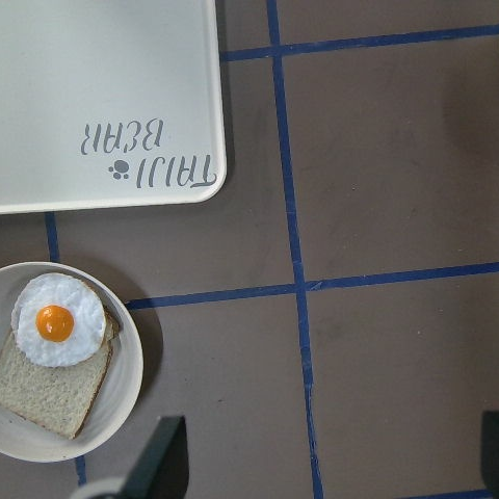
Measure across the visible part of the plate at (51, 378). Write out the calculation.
Real size ≈ 19.9 cm
Edge pixels: (51, 263), (51, 461)
Size in the image = 461 − 263 = 198 px
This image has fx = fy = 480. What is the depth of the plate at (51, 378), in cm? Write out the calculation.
Depth = focal length × real size ÷ size in the image = 480 × 19.9 ÷ 198 = 48.2 cm
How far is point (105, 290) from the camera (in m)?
0.476
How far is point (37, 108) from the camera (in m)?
0.481
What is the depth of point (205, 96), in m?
0.483
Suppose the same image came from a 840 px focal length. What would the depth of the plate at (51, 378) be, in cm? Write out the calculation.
Depth = focal length × real size ÷ size in the image = 840 × 19.9 ÷ 198 = 84.4 cm
